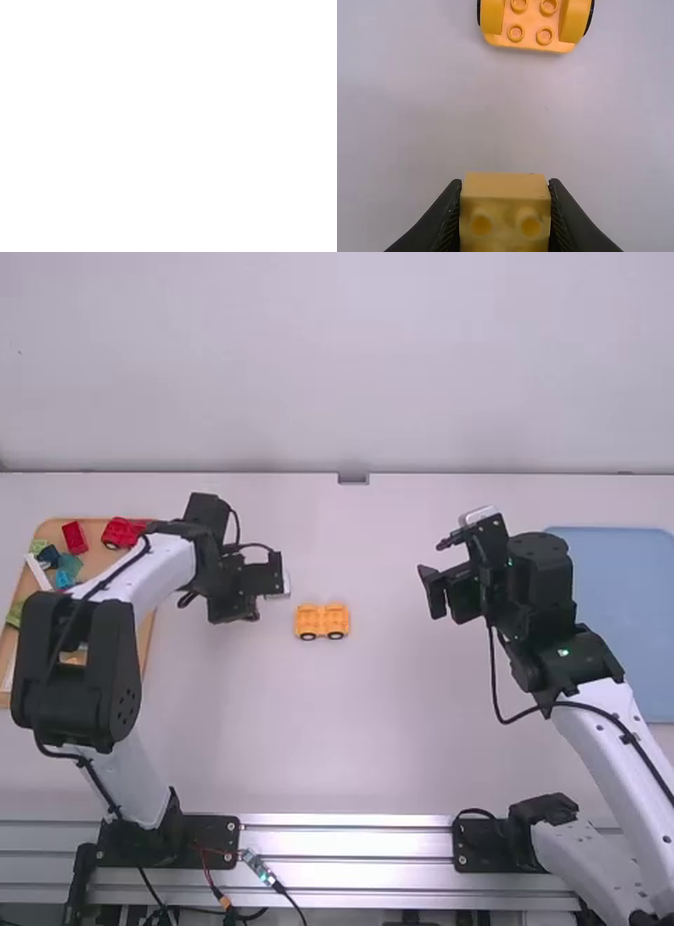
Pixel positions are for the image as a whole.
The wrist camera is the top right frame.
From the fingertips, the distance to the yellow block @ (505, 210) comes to 11 mm.
